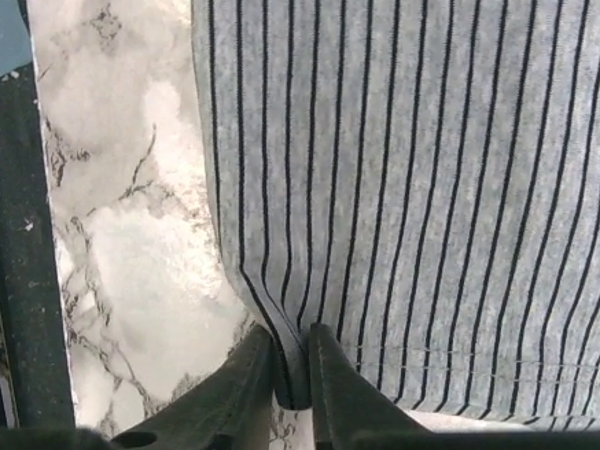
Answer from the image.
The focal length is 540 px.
Operator: How far into the scene is the spot at pixel (372, 247), counting from the camera?
Robot: 14.0 centimeters
Operator: How far into the scene is the spot at pixel (467, 37), counting from the camera?
Robot: 12.8 centimeters
Operator: How far into the scene is the spot at pixel (129, 291), counting from the camera?
Robot: 15.0 centimeters
Operator: How far into the scene is the spot at pixel (435, 91), counting from the camera?
Robot: 13.1 centimeters
